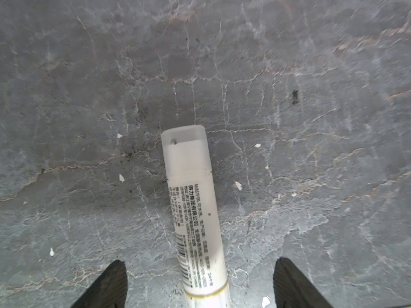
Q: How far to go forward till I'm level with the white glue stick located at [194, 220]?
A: I'd say 2.6 cm.
